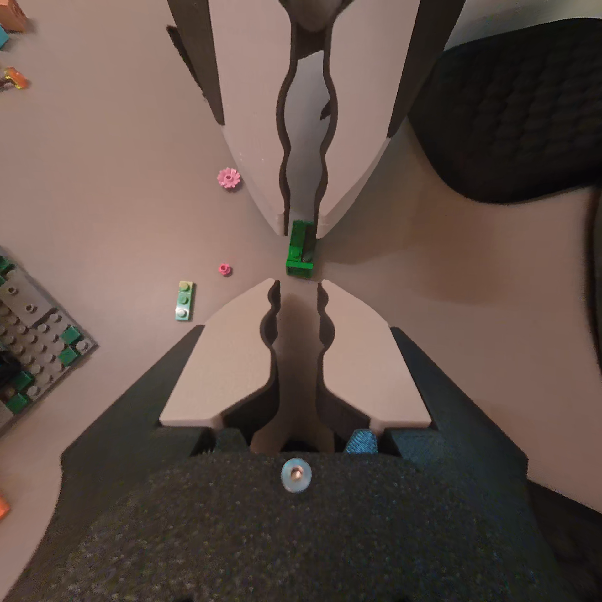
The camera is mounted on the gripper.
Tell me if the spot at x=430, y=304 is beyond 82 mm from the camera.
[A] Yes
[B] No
[A] Yes

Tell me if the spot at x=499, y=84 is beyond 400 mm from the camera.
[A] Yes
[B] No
[B] No

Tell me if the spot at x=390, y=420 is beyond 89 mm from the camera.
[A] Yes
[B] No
[B] No

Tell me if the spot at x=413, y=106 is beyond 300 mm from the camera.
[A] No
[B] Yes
[A] No

